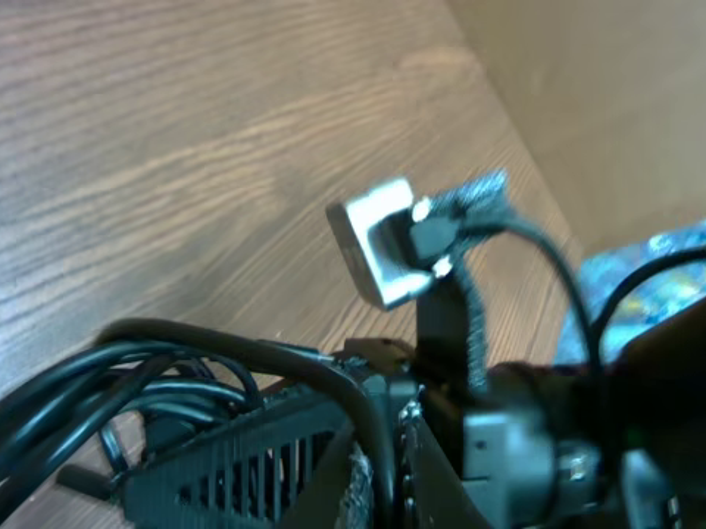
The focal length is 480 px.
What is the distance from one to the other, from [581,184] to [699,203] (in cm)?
17.4

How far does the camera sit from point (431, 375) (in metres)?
0.162

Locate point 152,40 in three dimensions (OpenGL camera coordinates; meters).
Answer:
(-0.141, 0.158, -0.348)

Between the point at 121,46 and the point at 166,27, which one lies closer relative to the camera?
the point at 121,46

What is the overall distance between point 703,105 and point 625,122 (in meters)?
0.101

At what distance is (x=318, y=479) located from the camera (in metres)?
0.065

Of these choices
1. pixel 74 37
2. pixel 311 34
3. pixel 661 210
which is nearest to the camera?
pixel 74 37

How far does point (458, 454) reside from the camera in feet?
0.409

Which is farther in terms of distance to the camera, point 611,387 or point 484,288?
point 484,288

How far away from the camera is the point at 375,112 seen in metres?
0.508

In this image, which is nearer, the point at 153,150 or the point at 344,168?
the point at 153,150

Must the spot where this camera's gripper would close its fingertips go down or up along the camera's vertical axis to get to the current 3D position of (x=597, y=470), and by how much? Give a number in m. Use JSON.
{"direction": "down", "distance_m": 0.034}

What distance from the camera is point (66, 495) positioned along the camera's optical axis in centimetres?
23.4

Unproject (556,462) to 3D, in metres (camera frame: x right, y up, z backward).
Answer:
(0.064, -0.062, -0.144)

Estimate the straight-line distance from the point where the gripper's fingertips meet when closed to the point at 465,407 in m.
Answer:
0.041

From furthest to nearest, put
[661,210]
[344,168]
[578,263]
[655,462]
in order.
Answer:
1. [578,263]
2. [661,210]
3. [344,168]
4. [655,462]

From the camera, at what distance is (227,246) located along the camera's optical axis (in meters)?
0.335

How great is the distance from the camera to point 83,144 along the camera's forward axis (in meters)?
0.292

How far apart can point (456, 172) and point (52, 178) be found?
0.435 meters

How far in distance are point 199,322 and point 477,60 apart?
64.6 cm

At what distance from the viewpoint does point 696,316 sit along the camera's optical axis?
12.6cm

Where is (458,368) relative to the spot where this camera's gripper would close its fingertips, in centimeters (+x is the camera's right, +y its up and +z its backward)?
(2.6, 0.1, -5.6)

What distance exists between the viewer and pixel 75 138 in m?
0.291

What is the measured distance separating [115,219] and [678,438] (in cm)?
29.3

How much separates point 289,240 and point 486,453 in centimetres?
27.3

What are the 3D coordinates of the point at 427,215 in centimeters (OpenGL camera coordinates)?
(2.3, 1.5, -14.7)

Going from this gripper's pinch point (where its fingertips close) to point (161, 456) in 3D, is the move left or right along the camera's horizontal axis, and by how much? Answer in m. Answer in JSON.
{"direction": "left", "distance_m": 0.064}
